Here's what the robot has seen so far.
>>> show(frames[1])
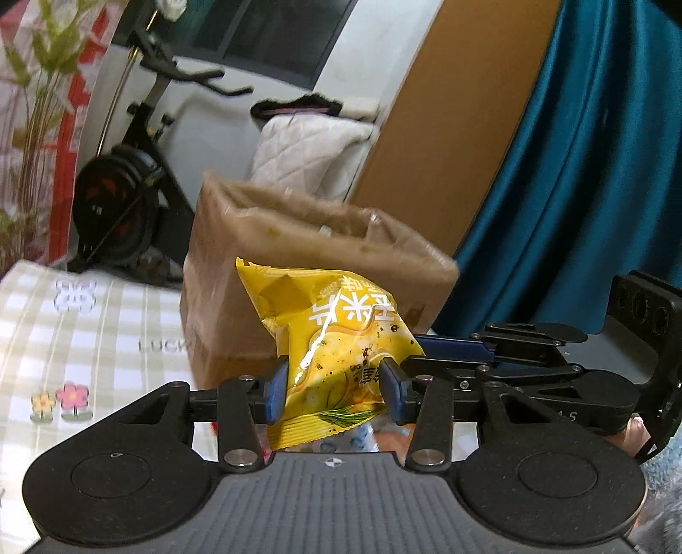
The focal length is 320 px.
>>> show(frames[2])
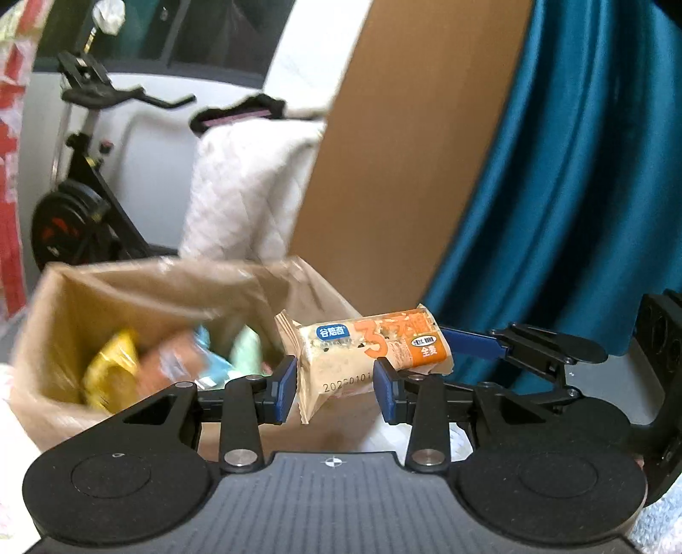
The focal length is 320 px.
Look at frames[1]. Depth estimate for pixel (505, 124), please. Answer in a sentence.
It's 65.4cm away.

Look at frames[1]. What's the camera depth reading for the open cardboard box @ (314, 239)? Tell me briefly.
25.9cm, roughly.

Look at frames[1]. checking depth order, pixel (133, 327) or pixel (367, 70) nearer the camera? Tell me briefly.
Closer: pixel (133, 327)

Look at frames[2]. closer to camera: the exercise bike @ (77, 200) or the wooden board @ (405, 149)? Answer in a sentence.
That would be the wooden board.

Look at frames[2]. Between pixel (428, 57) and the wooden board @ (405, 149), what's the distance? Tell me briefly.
Estimated: 19.6cm.

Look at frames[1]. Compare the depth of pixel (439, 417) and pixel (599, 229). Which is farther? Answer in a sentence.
I'd go with pixel (599, 229).

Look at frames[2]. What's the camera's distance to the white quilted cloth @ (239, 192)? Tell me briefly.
About 68.8cm.

